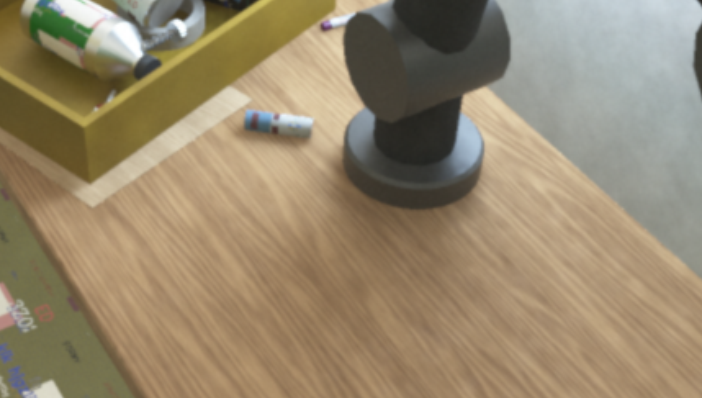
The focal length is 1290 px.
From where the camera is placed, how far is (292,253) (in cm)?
121.8

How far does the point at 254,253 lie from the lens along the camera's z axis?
3.986 ft

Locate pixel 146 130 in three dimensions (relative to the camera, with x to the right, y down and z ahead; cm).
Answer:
(-20.9, -7.0, 130.4)

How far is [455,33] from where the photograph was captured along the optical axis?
1.15 metres

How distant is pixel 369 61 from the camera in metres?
1.20

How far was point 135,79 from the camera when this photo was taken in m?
1.39

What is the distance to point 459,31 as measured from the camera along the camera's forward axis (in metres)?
1.15

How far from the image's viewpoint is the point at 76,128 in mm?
1226

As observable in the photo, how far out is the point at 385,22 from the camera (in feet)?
3.80

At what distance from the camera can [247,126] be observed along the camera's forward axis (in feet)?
4.37

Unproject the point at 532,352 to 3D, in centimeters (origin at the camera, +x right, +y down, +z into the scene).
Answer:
(15.8, 13.5, 114.8)
